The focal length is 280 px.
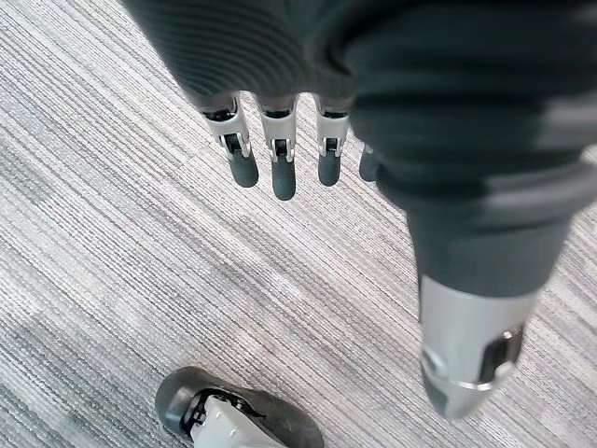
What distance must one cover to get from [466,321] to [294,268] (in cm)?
33.1

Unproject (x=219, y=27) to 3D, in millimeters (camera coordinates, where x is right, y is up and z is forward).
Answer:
(-17, 39, 55)

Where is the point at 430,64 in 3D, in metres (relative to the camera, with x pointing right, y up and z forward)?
(0.019, 0.025, 0.043)

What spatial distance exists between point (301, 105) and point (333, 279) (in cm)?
29.2

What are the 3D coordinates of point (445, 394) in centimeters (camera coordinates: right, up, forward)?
(3.5, -4.1, 7.2)

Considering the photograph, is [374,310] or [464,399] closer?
[464,399]

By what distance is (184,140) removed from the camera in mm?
403

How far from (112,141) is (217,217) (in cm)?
17.3

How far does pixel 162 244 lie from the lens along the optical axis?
0.36 m

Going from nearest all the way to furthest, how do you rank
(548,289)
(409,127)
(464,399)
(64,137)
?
1. (409,127)
2. (464,399)
3. (64,137)
4. (548,289)

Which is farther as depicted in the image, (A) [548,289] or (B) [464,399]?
(A) [548,289]

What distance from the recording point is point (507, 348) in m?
0.06

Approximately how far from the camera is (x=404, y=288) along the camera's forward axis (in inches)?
16.30

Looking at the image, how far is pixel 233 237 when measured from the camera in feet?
1.25

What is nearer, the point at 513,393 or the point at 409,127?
the point at 409,127

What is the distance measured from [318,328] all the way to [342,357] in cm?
4.9

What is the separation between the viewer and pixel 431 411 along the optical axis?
1.225ft

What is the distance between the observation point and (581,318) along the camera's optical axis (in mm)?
483

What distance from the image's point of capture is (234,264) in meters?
0.37

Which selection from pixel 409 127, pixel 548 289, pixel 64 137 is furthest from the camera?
pixel 548 289

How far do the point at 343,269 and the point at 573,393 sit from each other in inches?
16.38

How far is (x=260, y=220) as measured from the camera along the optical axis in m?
0.40

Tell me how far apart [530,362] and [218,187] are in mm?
536
